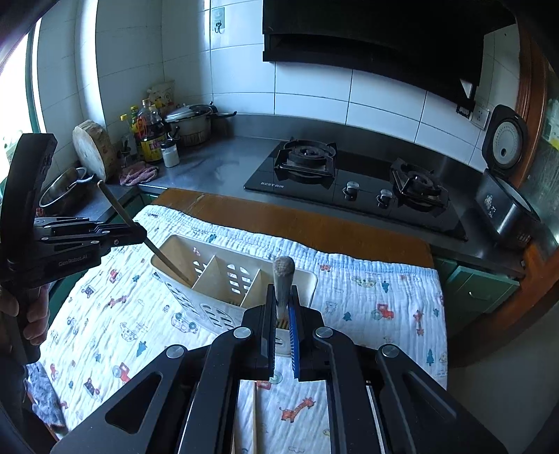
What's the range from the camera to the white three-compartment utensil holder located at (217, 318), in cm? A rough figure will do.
The camera is 24 centimeters from the white three-compartment utensil holder located at (217, 318).
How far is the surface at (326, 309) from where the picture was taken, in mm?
The depth is 344 millimeters.
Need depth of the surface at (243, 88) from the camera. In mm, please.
Maybe 825 millimeters.
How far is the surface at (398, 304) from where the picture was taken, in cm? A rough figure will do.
34 centimeters, roughly.
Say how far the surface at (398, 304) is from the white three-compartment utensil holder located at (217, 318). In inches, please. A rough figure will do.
They're about 12 inches apart.
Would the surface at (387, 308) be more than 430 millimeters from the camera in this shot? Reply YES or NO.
NO
